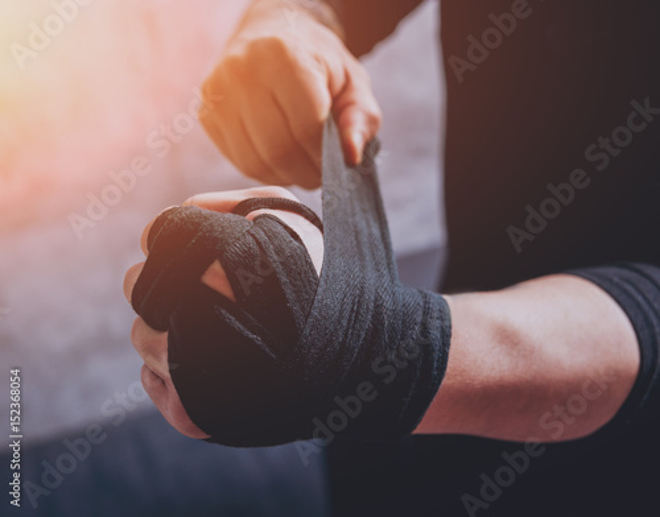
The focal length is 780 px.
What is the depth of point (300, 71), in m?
0.55
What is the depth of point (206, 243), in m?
0.38
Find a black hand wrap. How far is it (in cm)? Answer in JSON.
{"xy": [293, 317], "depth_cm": 38.7}
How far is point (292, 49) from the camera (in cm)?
55.5
